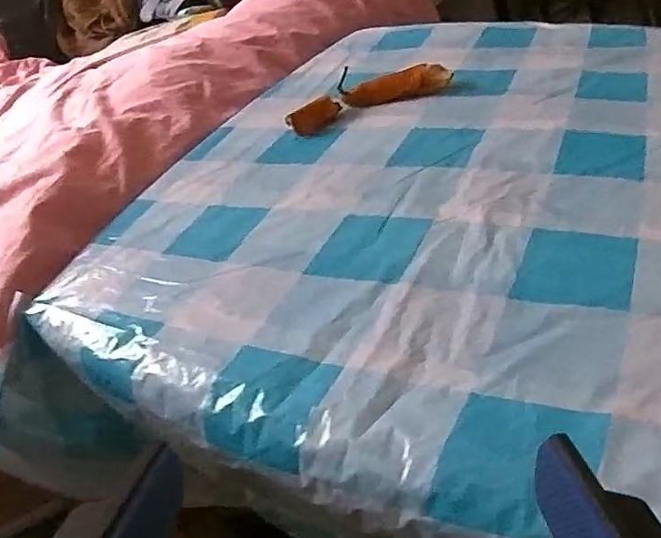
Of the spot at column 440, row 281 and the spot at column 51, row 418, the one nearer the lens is the spot at column 440, row 281.
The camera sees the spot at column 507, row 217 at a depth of 29.3 centimetres.
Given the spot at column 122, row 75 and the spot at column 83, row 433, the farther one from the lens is the spot at column 122, row 75.
